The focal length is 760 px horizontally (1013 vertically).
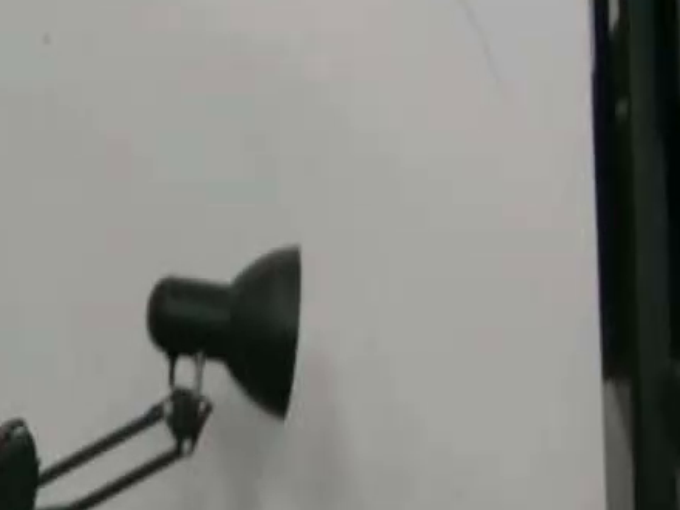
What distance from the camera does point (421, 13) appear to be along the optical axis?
0.825 meters

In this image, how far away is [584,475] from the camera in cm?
76.1

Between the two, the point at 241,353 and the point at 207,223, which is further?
the point at 207,223

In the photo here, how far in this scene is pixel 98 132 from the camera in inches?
32.18

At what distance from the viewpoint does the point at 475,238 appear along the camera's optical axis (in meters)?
0.793

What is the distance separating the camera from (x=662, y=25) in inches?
39.99

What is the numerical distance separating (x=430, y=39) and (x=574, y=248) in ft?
0.729

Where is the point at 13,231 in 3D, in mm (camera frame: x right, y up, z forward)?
(-365, 21, 806)

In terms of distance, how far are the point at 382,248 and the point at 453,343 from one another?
4.13 inches

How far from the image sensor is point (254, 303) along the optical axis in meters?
0.613

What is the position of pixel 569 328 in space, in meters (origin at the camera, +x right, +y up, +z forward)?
(0.231, -0.057, 0.777)

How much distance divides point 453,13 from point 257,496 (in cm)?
43.7

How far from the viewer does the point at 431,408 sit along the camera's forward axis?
776 millimetres

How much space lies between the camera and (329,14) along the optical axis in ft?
2.716

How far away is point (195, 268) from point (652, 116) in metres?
0.548

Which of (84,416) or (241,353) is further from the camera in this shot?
(84,416)

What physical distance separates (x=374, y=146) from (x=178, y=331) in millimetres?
297

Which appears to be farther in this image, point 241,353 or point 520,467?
point 520,467

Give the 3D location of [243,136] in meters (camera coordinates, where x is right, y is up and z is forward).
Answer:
(-0.107, 0.095, 0.814)

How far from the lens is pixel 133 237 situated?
803mm

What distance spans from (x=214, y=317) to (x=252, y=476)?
0.699 feet
